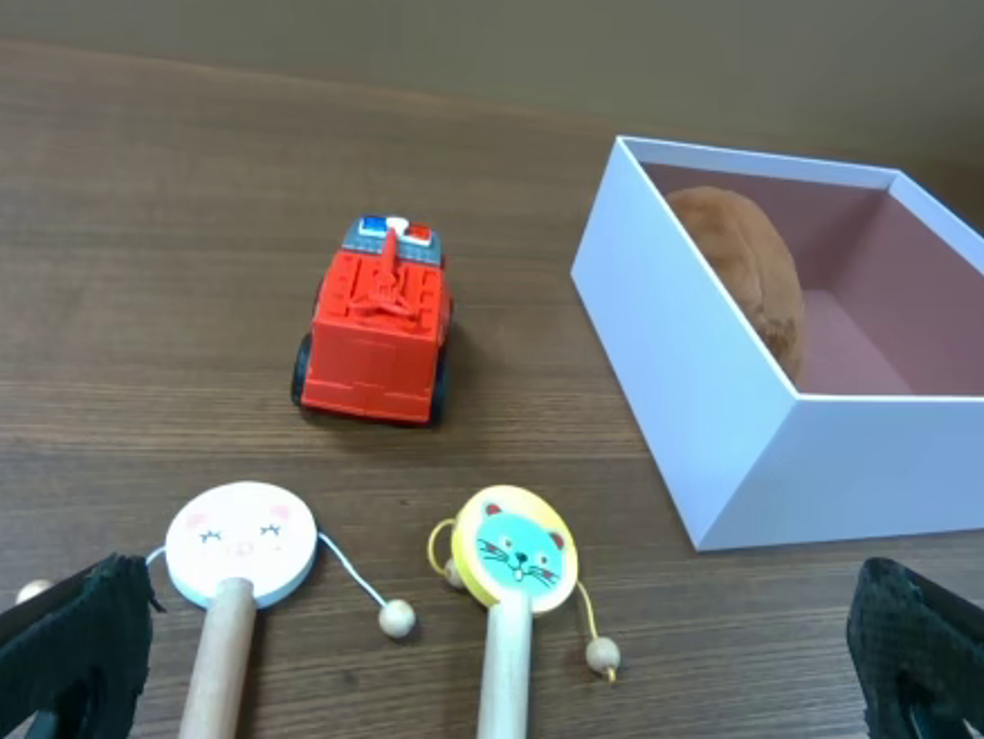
Say which of the brown plush and the red toy truck is closer to the gripper's fingertips. Format: JSON
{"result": "red toy truck"}
